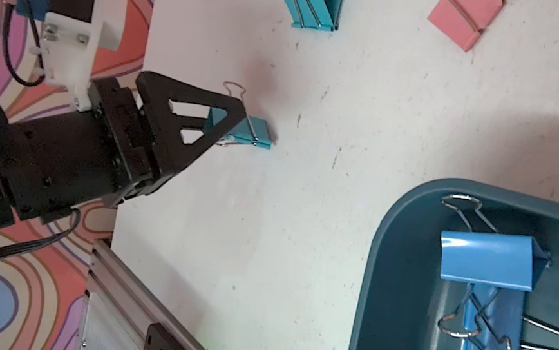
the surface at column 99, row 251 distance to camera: 26.9 in
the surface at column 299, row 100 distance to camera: 15.0 in
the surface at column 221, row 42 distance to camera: 18.9 in
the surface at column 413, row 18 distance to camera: 11.5 in
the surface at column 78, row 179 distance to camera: 12.4 in
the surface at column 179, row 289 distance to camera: 20.0 in
